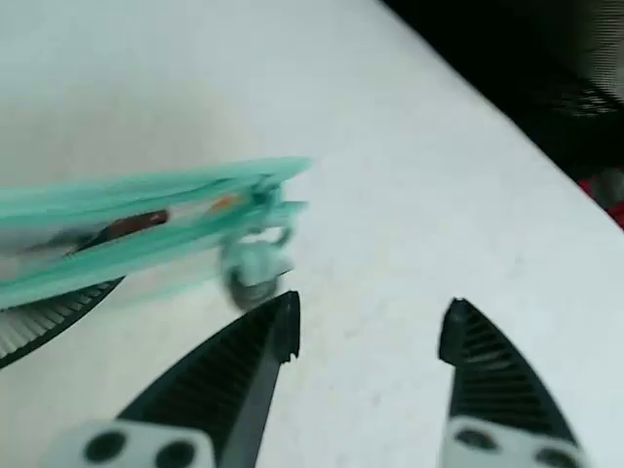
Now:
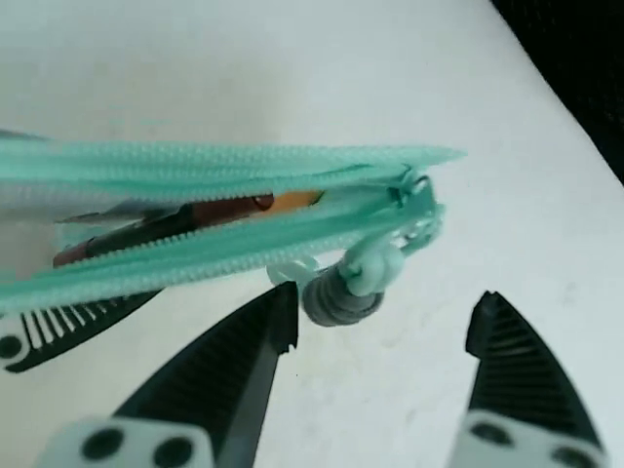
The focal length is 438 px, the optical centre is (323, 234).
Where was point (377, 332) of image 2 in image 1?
[336, 325]
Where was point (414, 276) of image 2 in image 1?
[364, 270]
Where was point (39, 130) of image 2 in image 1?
out of view
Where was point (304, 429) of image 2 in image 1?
[279, 421]
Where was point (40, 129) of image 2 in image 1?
out of view
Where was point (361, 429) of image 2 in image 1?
[331, 414]
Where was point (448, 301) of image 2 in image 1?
[398, 289]
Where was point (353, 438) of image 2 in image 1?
[325, 423]
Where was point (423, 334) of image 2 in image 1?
[378, 321]
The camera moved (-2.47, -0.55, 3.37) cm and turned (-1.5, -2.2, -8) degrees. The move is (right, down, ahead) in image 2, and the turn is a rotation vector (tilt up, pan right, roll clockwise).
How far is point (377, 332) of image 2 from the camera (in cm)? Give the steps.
Match in image 1: (336, 325)
Lens distortion: small
Without the rotation = (336, 325) rotated by (1.5, 2.2, 8) degrees = (341, 315)
Shift in x = 341 - 377 = -36 px
Pixels from centre = 341 - 323 = 18 px
Depth = (focal length * move right - pixels from centre * move ahead) / shift = (438 * (-2.47) - 18 * 3.37) / (-36) = (-1081.86 - 60.66) / (-36) = -1142.52 / (-36) = 31.7 cm
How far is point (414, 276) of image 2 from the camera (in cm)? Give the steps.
Match in image 1: (364, 270)
Lens distortion: small
Without the rotation = (364, 270) rotated by (1.5, 2.2, 8) degrees = (376, 265)
Shift in x = 376 - 414 = -38 px
Pixels from centre = 376 - 323 = 53 px
Depth = (focal length * move right - pixels from centre * move ahead) / shift = (438 * (-2.47) - 53 * 3.37) / (-38) = (-1081.86 - 178.61) / (-38) = -1260.47 / (-38) = 33.2 cm
